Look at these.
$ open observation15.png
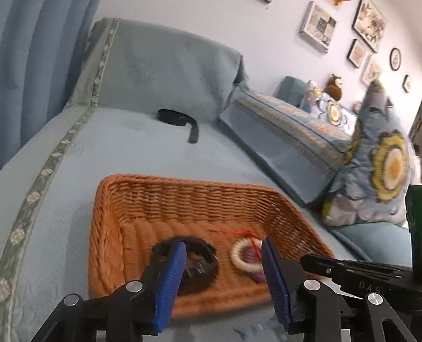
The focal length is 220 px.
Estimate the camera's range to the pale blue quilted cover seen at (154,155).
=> 53.5 centimetres
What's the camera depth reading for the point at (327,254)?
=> 25.2 centimetres
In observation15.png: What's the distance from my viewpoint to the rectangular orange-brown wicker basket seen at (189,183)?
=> 31.2 centimetres
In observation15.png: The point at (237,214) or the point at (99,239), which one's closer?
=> the point at (99,239)
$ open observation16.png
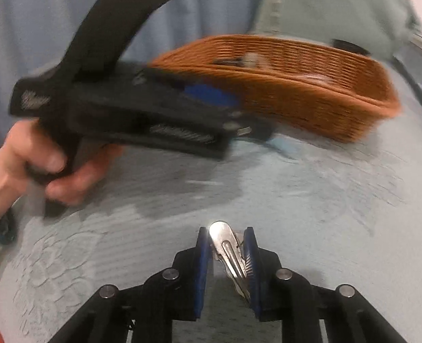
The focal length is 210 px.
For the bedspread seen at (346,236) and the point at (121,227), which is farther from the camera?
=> the point at (121,227)
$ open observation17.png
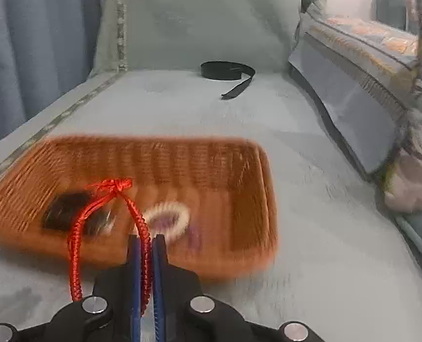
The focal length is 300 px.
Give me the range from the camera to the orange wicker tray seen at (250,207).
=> 29.7 centimetres
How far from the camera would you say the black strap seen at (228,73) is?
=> 96.4 centimetres
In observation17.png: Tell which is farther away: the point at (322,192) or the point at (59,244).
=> the point at (322,192)
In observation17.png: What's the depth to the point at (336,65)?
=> 67.3 centimetres
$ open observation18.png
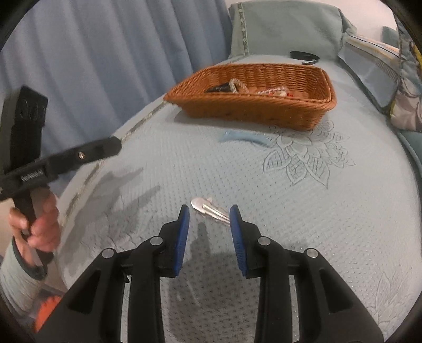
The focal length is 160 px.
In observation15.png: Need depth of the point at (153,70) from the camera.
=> 93.3 centimetres
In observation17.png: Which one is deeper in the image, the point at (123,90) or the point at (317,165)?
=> the point at (123,90)
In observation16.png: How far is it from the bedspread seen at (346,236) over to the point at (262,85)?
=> 13.7 centimetres
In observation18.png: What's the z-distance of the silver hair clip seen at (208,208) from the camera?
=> 15.8 centimetres
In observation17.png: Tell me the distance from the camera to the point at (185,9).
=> 100.0 centimetres
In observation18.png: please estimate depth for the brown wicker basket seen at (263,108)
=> 20.2 centimetres
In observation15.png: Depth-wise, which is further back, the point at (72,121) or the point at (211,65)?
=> the point at (211,65)
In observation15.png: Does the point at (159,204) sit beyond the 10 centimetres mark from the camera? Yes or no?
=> yes
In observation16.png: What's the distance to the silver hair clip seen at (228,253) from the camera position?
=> 11.2 centimetres
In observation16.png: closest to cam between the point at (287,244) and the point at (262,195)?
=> the point at (287,244)
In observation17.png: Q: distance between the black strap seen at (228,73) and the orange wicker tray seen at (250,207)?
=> 75.6 centimetres
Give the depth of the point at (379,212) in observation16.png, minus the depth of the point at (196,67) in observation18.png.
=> -65.5 centimetres
